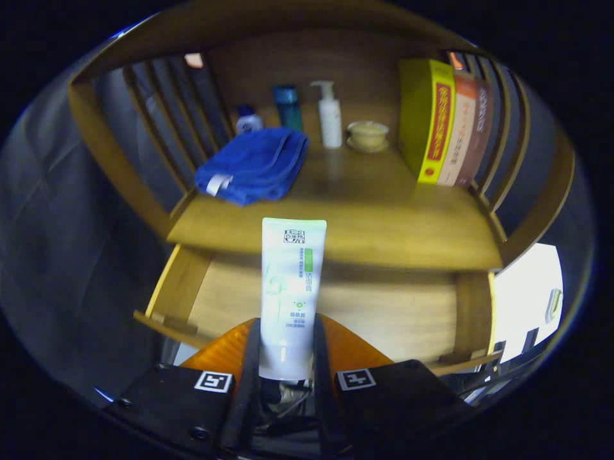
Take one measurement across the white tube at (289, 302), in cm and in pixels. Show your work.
Physical size ≈ 3.2 cm
Opposite edges: (261, 301), (316, 303)
Size in the image = √((316 − 261)² + (303 − 301)²) = 55 px
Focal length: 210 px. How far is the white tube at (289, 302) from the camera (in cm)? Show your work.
Depth = focal length × physical size ÷ size in the image = 210 × 3.2 ÷ 55 = 12.2 cm
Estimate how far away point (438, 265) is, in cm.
26.5
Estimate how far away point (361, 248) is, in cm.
30.7
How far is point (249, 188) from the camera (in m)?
0.36
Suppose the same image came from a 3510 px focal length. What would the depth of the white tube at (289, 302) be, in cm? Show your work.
Depth = focal length × physical size ÷ size in the image = 3510 × 3.2 ÷ 55 = 204.2 cm
